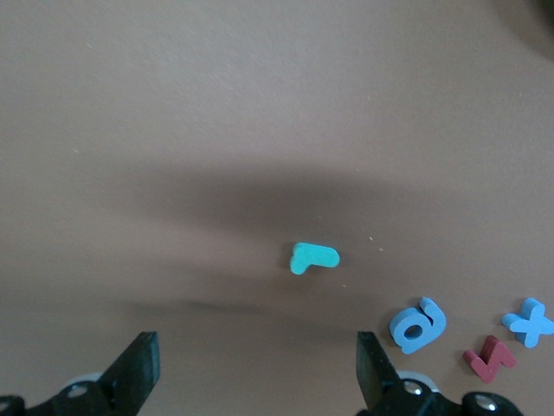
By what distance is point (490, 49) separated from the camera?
0.171 metres

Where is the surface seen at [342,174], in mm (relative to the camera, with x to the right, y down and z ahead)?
(34, -20, 182)

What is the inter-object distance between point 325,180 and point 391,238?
5.2cm

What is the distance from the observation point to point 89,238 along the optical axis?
18.3 cm

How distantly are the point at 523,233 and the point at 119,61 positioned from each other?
9.50 inches

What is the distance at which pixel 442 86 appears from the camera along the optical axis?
0.174 m

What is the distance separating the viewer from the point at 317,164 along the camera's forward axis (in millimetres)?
180

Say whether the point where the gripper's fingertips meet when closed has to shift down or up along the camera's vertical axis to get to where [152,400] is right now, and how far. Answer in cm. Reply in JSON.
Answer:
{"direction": "down", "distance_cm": 5.7}

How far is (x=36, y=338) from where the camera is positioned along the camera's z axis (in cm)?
19.6

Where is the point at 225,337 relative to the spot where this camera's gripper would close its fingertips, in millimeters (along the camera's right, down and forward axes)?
(-22, 14, 38)

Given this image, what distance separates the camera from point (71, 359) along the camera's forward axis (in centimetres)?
20.0

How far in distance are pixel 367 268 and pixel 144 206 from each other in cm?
13.1

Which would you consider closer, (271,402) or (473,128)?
(473,128)

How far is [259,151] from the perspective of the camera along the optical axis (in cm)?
17.7

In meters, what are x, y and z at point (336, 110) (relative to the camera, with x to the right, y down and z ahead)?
(0.029, -0.053, 0.174)

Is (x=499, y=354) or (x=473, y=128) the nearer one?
(x=473, y=128)

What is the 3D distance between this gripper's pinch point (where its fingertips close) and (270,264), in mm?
43

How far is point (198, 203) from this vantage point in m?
0.182

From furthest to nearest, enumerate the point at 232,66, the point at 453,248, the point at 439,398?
the point at 453,248 → the point at 232,66 → the point at 439,398

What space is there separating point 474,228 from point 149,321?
198 mm

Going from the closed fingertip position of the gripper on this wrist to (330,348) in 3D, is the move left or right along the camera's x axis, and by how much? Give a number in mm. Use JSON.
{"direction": "right", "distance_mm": 42}

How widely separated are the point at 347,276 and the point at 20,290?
0.187 m

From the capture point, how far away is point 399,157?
0.181 m

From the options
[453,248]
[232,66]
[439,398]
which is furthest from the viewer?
[453,248]

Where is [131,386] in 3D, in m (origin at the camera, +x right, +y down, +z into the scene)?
(-0.055, 0.064, 0.123)

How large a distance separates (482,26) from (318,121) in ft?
0.311

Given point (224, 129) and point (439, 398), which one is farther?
point (224, 129)
